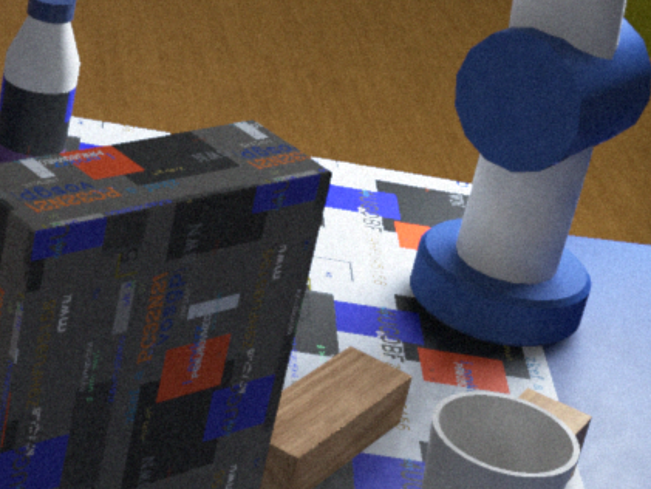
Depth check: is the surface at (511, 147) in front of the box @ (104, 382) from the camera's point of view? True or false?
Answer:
false
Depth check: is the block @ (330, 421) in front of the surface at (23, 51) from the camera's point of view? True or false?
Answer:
true
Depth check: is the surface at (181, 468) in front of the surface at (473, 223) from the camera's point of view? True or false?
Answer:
true
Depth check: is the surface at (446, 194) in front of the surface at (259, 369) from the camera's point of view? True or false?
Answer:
false
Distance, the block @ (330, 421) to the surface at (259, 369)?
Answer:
16.1 centimeters
